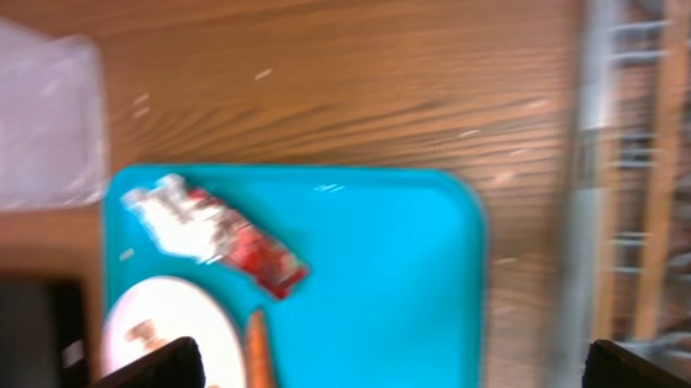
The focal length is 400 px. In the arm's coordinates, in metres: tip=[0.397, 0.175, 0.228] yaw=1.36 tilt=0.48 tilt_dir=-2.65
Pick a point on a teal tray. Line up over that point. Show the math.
Teal tray: pixel (377, 324)
Where the gripper would land: (489, 239)
Error right in the picture ≈ -0.093 m
Error up in the picture ≈ -0.079 m
Picture right, in the arm's axes = (cos(yaw), sin(yaw)) = (cos(1.36), sin(1.36)) = (0.209, 0.978)
Picture up, in the arm's axes = (-sin(yaw), cos(yaw)) = (-0.978, 0.209)
Move = error right * picture right + error up * picture up = -0.093 * (0.209, 0.978) + (-0.079) * (-0.978, 0.209) = (0.058, -0.107) m
New position = tip + move = (0.397, 0.175) + (0.058, -0.107) = (0.455, 0.068) m
Distance to move = sqrt(0.058^2 + (-0.107)^2) = 0.122 m
Lined up before moving (within 0.02 m)? 0.122 >= 0.02, so no
